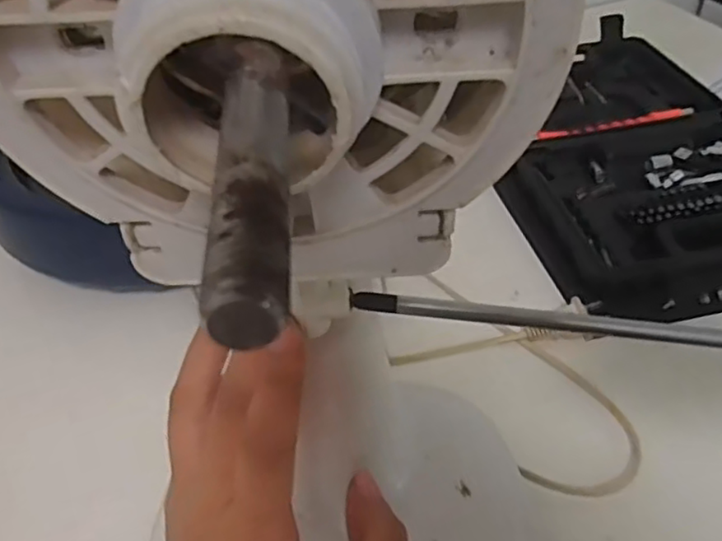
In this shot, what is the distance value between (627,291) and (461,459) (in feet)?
0.635

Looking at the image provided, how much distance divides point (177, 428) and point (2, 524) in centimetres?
21.0

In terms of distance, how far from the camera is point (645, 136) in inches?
22.17

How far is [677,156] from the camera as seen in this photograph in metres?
0.548

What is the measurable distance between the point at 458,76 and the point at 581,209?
16.37 inches

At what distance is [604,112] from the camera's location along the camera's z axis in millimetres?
628

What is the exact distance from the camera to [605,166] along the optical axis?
1.802ft

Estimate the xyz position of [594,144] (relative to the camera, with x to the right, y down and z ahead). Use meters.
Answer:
(0.202, -0.109, 0.556)

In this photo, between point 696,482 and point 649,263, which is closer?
point 696,482

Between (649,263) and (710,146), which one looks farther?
(710,146)

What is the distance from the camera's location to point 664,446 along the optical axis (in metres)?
0.375

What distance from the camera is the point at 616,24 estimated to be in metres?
0.687

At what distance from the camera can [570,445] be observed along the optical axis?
1.268 ft

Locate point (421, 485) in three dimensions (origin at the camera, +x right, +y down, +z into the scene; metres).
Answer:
(0.030, 0.106, 0.324)

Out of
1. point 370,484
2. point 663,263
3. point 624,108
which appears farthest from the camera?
point 624,108

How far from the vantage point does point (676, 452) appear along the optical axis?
1.218 ft

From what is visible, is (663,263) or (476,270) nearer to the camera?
(663,263)

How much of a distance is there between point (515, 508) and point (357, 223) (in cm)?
23.4

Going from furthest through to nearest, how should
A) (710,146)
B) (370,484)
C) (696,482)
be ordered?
(710,146)
(696,482)
(370,484)

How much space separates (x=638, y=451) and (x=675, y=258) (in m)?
0.144

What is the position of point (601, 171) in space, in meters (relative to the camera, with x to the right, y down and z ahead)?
(0.204, -0.084, 0.547)

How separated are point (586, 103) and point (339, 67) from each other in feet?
1.998

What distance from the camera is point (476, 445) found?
1.121ft
